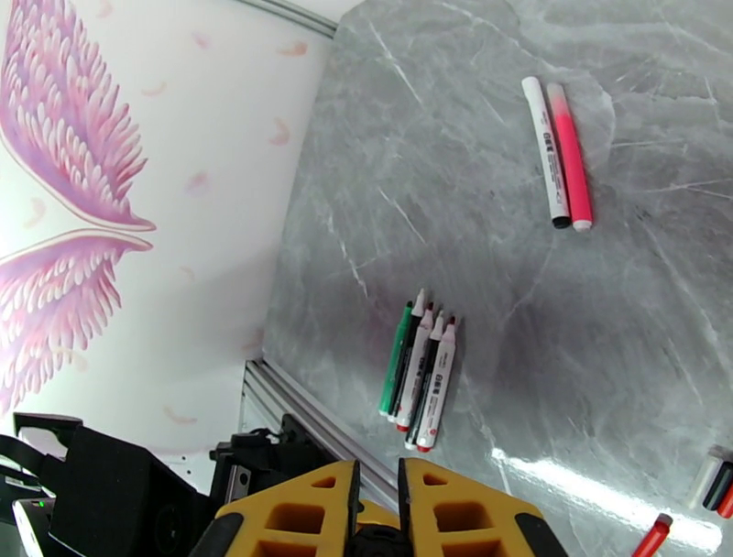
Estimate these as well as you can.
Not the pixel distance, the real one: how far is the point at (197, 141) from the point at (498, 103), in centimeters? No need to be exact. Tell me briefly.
As the crow flies, the point at (197, 141) to the point at (498, 103) is 54cm.
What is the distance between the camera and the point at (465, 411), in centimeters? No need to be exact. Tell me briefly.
The point at (465, 411) lies at roughly 32cm from the camera.
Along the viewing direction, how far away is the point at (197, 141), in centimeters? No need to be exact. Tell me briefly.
The point at (197, 141) is at a depth of 62cm.
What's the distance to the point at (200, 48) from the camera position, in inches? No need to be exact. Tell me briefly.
From the lens, the point at (200, 48) is about 23in away.
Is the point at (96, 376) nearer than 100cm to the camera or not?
yes
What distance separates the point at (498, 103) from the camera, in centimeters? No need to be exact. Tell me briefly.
The estimated depth of the point at (498, 103) from the camera is 34cm.
